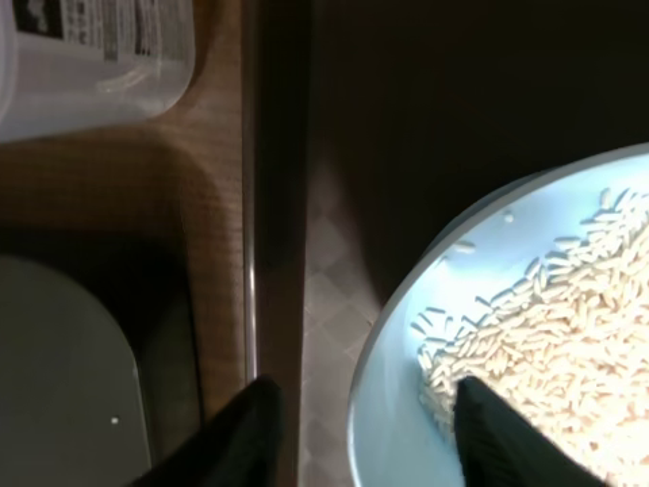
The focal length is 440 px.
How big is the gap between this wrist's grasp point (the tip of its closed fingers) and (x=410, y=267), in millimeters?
45

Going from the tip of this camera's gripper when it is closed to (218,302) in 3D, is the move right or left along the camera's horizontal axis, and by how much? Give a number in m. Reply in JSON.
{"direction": "left", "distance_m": 0.040}

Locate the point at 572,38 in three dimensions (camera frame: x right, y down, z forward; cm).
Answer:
(6.1, -5.0, 10.2)

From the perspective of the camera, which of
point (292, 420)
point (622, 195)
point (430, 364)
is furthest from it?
point (292, 420)

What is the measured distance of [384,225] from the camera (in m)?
0.124

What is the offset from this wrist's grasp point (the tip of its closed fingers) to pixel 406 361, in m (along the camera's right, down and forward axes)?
(0.016, 0.000, 0.030)

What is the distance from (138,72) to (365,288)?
8.0cm

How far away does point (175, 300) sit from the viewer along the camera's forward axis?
134mm

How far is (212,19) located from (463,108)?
6.8cm

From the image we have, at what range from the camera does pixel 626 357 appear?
0.389 feet

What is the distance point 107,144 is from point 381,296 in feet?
0.299

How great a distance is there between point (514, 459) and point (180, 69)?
0.108 metres

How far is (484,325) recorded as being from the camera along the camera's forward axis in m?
0.123

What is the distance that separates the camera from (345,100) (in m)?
0.115

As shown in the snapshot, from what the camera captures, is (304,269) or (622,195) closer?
(622,195)

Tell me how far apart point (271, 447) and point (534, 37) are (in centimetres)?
11.4

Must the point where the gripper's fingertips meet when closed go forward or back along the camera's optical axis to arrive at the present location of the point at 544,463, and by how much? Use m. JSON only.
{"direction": "back", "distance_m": 0.036}

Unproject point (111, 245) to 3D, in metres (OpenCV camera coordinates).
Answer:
(-0.062, 0.001, 0.134)

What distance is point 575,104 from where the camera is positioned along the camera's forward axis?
10.6cm

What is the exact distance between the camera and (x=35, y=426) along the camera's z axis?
16.7 centimetres

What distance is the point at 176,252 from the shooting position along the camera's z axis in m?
0.138

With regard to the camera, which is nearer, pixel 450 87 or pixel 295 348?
pixel 450 87

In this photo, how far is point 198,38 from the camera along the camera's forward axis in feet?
0.381

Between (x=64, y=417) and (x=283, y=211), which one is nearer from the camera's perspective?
(x=283, y=211)

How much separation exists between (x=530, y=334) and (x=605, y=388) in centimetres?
2.8

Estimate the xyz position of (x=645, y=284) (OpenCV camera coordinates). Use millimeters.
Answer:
(88, 11, 113)

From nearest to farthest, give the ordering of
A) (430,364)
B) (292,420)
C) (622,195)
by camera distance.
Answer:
1. (622,195)
2. (430,364)
3. (292,420)
